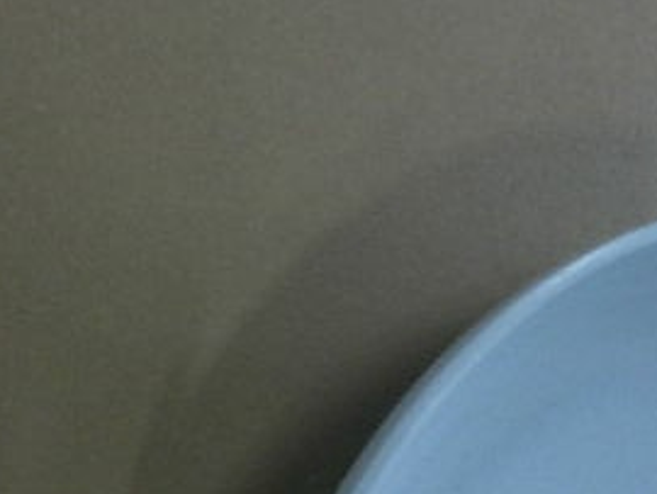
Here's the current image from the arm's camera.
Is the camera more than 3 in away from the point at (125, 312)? yes
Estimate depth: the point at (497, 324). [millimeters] roughly 171 mm
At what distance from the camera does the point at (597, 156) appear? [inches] roughly 8.5 in
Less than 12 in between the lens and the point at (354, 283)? yes
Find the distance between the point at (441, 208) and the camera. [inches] roughly 7.8 in
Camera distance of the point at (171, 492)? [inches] roughly 6.9 in
